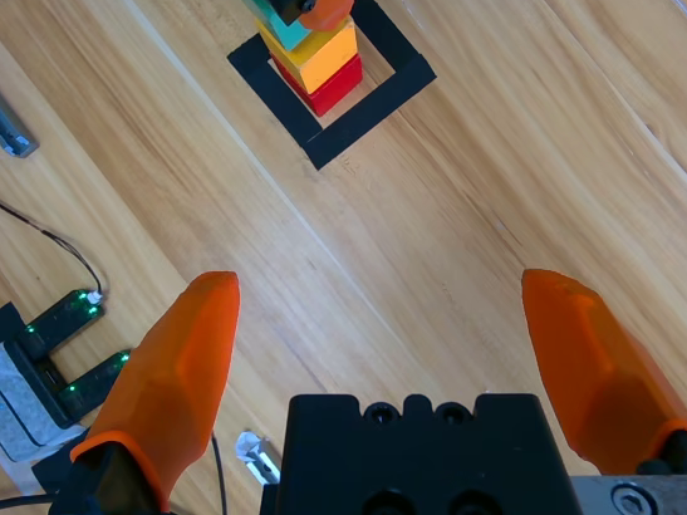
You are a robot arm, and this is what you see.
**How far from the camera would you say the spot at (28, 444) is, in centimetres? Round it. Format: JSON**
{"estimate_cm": 33}

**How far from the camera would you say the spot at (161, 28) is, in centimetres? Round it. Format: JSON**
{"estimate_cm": 35}

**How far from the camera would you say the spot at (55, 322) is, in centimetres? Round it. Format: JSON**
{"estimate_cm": 34}

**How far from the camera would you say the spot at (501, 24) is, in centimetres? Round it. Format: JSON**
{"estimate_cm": 33}

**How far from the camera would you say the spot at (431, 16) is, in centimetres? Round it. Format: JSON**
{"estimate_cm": 33}

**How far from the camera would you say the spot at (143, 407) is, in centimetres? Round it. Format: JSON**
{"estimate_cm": 9}

